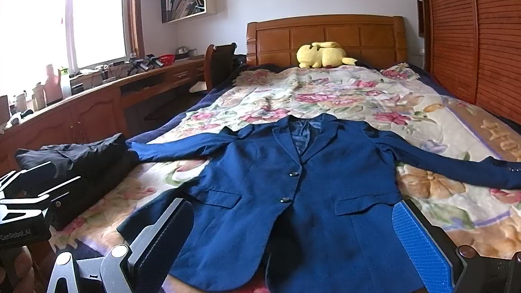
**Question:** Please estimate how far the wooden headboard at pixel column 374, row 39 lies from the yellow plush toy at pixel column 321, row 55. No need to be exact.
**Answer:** Approx. 0.5 m

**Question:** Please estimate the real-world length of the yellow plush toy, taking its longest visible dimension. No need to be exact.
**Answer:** Approx. 0.4 m

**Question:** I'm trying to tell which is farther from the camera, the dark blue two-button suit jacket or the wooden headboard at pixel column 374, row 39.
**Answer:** The wooden headboard

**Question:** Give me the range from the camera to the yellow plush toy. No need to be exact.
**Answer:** Approx. 1.7 m

